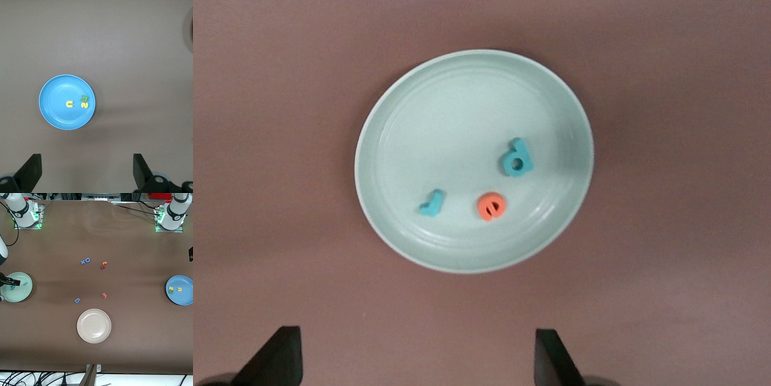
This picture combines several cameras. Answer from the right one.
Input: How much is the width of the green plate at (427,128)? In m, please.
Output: 0.196 m
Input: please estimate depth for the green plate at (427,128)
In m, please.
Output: 0.330 m
